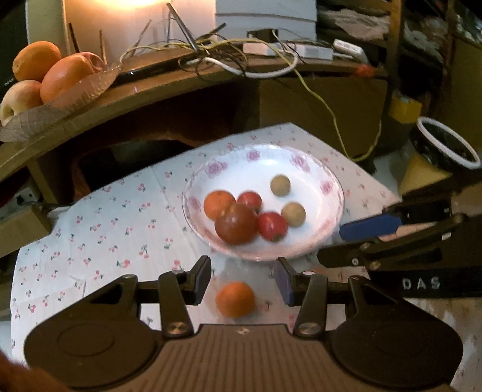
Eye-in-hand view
Laying a cloth over one half of the frame, right or left, which half leaves the part of the white floral plate at 319,238 uncovered?
Options: left | right
Answer:
left
Splitting the image down the middle, would the left piece hold less or more of the white floral plate at 319,238 than the right piece?
Options: more | less
Answer:
less
